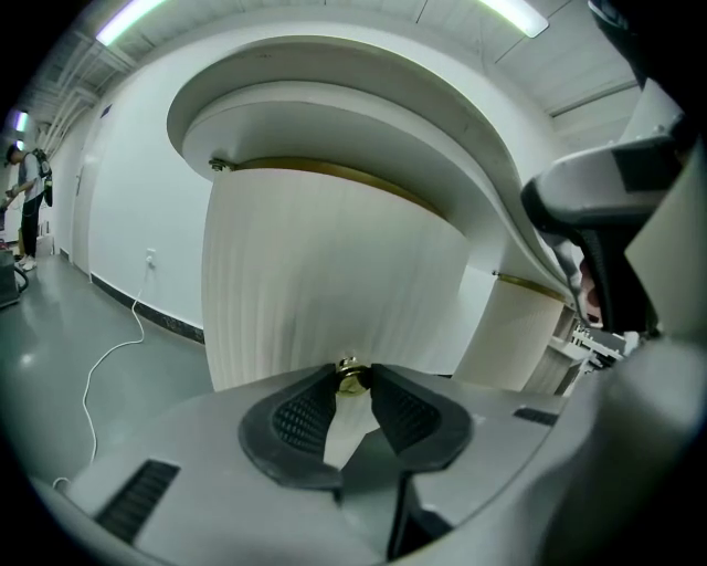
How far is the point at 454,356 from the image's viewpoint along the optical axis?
0.864 metres

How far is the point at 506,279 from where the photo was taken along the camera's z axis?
0.491m

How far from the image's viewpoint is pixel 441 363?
867 mm

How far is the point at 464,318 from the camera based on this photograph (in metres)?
0.807

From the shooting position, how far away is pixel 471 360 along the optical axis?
566 mm

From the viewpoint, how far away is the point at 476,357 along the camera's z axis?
0.543 metres

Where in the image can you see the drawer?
(330, 264)

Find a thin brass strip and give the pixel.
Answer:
(333, 171)
